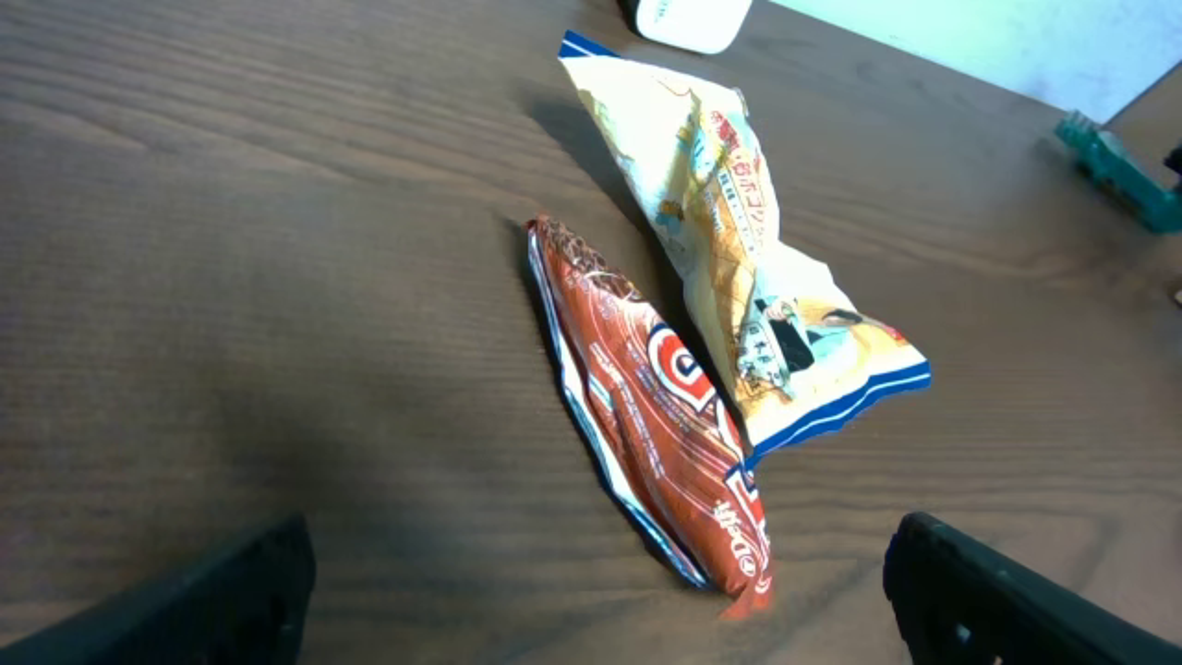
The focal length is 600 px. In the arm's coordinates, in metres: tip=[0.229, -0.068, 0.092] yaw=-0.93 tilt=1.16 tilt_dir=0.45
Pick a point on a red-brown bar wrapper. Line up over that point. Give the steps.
Red-brown bar wrapper: at (645, 416)
Going straight down, the gripper lands at: (448, 655)
Error right in the image: about 0.054 m
Error up in the image: about 0.077 m
Image right, in the arm's axes = (cos(yaw), sin(yaw)) = (cos(-0.93), sin(-0.93)) = (0.598, -0.802)
Image up, in the arm's axes = (-sin(yaw), cos(yaw)) = (0.802, 0.598)
Move = error right * image right + error up * image up = 0.054 * (0.598, -0.802) + 0.077 * (0.802, 0.598) = (0.094, 0.003) m
Goal = tip + move = (0.229, -0.068) + (0.094, 0.003) = (0.323, -0.065) m
Distance to move = sqrt(0.094^2 + 0.003^2) = 0.094 m
Lined up before the move (within 0.02 m)? 0.094 >= 0.02, so no
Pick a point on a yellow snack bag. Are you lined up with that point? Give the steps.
Yellow snack bag: at (741, 220)
Going straight down, the gripper lands at: (448, 655)
Error right in the image: about 0.081 m
Error up in the image: about 0.153 m
Image right, in the arm's axes = (cos(yaw), sin(yaw)) = (cos(-0.93), sin(-0.93)) = (0.598, -0.802)
Image up, in the arm's axes = (-sin(yaw), cos(yaw)) = (0.802, 0.598)
Move = error right * image right + error up * image up = 0.081 * (0.598, -0.802) + 0.153 * (0.802, 0.598) = (0.171, 0.027) m
Goal = tip + move = (0.229, -0.068) + (0.171, 0.027) = (0.400, -0.041) m
Distance to move = sqrt(0.171^2 + 0.027^2) = 0.173 m
Lined up (within 0.02 m)? 0.173 >= 0.02, so no
